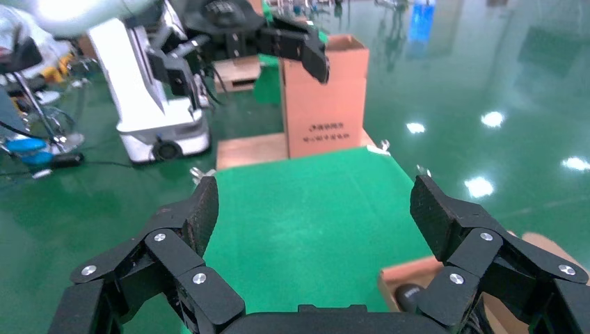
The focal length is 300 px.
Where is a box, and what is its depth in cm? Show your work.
Location: (322, 107)
Edges: (281, 99), (365, 91)
Apparent size = √((365 − 281)² + (99 − 91)²) = 84 px
True size ≈ 38.9 cm
Depth = focal length × true size ÷ apparent size = 300 × 38.9 ÷ 84 = 138.9 cm
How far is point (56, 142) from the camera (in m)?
2.143
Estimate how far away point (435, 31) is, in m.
3.903
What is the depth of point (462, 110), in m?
2.282
